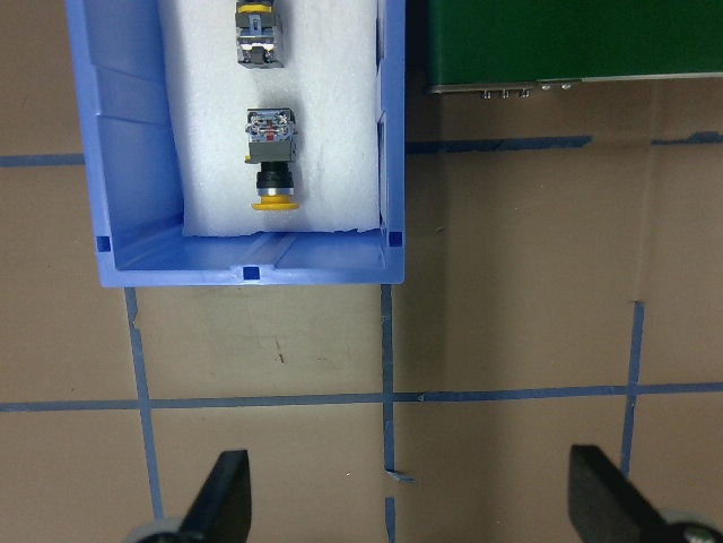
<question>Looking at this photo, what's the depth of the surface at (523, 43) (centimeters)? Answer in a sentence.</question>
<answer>The camera is separated from the surface at (523, 43) by 36.5 centimeters.</answer>
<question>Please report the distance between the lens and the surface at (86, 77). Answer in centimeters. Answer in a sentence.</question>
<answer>From where the picture was taken, the surface at (86, 77) is about 31.3 centimeters away.</answer>
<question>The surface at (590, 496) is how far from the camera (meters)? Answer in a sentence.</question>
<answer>Looking through the camera, the surface at (590, 496) is about 0.131 meters away.</answer>
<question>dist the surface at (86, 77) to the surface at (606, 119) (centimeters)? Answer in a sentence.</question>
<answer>The actual distance between the surface at (86, 77) and the surface at (606, 119) is close to 39.7 centimeters.</answer>
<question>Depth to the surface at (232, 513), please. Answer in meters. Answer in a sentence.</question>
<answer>The distance between the lens and the surface at (232, 513) is 0.127 meters.</answer>
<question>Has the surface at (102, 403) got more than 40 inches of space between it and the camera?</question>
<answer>No</answer>
